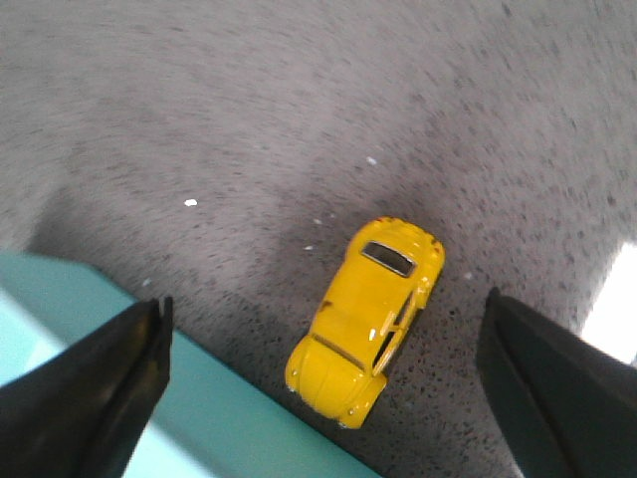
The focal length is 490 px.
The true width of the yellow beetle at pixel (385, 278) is 4 centimetres.
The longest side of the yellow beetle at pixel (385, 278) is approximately 10 centimetres.
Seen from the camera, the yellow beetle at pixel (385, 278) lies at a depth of 22 centimetres.
